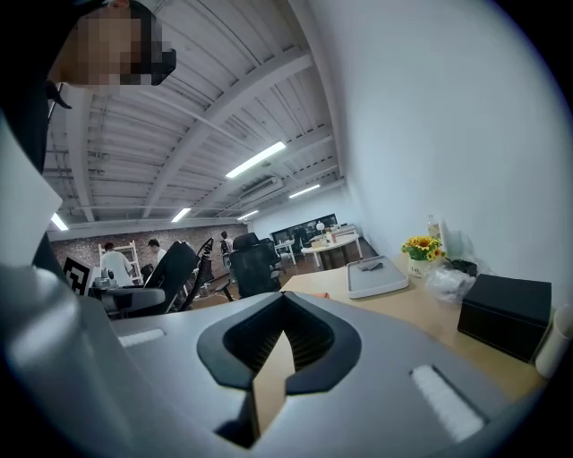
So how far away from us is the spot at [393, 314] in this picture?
~0.31 m

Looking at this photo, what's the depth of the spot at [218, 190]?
~3.76 m

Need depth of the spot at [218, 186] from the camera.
~3.79 m

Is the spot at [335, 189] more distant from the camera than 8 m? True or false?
False

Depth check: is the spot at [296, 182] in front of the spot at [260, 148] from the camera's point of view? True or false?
False

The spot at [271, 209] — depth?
~5.05 m

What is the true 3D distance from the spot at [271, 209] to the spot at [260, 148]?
~2.55 m

